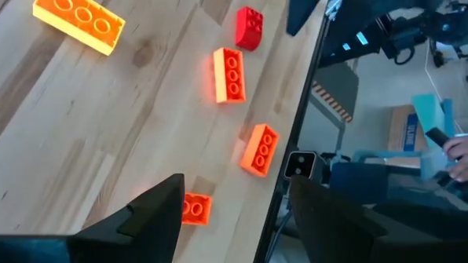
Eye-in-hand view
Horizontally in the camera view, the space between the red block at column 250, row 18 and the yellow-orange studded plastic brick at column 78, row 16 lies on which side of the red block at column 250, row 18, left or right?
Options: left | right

left

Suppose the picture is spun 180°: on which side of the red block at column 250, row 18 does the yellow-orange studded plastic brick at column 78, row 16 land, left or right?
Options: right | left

right

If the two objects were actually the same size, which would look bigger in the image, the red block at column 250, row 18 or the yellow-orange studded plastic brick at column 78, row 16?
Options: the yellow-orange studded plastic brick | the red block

the yellow-orange studded plastic brick

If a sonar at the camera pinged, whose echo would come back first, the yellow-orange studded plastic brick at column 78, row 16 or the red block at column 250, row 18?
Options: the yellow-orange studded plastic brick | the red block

the yellow-orange studded plastic brick

